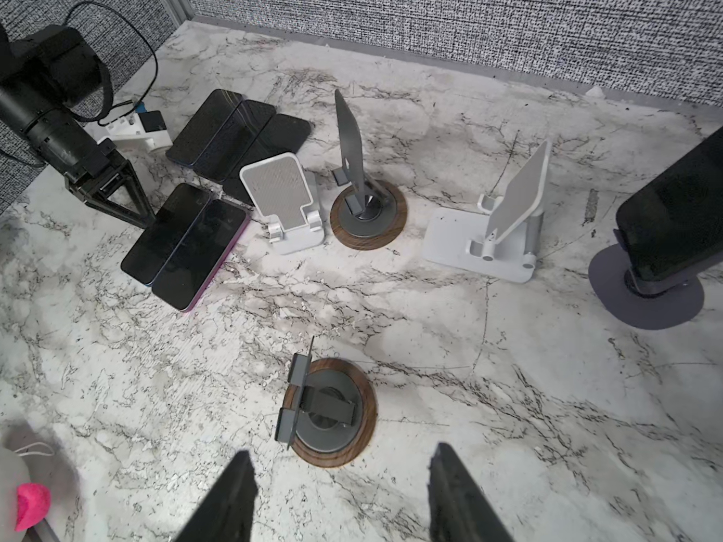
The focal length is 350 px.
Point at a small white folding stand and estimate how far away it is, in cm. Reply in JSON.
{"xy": [282, 187], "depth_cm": 38.7}
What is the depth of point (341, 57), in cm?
57.1
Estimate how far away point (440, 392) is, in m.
0.328
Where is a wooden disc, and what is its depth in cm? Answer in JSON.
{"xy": [327, 460], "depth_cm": 31.9}
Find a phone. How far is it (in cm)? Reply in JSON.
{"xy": [184, 204], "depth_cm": 50.2}
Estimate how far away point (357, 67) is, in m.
0.552
